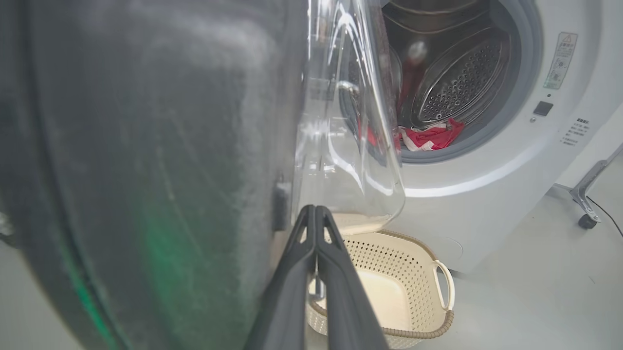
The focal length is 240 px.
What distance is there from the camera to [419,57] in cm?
42.1

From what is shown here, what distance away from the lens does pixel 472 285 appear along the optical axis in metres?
0.621

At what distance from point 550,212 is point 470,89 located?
88.1 cm

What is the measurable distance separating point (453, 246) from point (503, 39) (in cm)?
44.2

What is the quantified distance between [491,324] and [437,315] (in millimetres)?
221

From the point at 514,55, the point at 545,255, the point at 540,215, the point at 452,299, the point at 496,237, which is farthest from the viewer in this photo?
the point at 540,215

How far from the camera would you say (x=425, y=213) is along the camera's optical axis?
0.540 metres

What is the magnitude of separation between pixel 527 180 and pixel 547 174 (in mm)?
32

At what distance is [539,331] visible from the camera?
21.14 inches

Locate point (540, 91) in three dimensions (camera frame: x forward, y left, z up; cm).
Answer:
(36.5, -36.8, 15.5)

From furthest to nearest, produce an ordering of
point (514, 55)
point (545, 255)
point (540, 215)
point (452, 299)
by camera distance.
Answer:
point (540, 215)
point (545, 255)
point (452, 299)
point (514, 55)

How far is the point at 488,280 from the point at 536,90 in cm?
51.1

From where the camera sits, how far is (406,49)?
420 millimetres

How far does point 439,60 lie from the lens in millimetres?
414

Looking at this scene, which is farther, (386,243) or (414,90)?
(386,243)

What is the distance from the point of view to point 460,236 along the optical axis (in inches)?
21.93

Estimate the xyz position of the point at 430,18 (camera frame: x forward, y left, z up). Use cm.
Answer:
(37.4, -19.2, 27.4)

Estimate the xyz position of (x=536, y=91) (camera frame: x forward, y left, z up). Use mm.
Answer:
(366, -362, 155)

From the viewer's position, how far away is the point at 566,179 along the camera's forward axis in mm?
975

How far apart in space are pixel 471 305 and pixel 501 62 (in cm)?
54.4

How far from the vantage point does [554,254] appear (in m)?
0.741

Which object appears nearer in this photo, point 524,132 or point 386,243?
point 524,132

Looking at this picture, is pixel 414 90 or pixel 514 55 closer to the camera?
pixel 514 55
